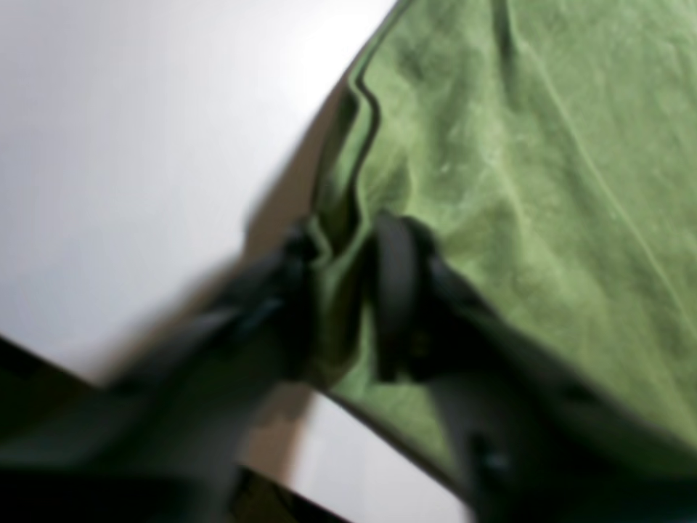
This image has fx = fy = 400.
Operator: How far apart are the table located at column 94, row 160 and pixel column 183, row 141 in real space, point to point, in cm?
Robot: 2.2 centimeters
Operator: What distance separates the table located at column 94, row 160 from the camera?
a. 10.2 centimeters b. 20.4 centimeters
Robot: a
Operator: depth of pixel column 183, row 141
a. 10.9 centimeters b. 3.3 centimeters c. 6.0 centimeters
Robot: a
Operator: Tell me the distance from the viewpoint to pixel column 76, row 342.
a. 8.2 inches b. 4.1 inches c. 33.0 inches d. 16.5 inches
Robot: b
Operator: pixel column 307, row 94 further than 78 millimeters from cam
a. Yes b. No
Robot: a
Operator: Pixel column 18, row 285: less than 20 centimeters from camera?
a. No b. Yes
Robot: b
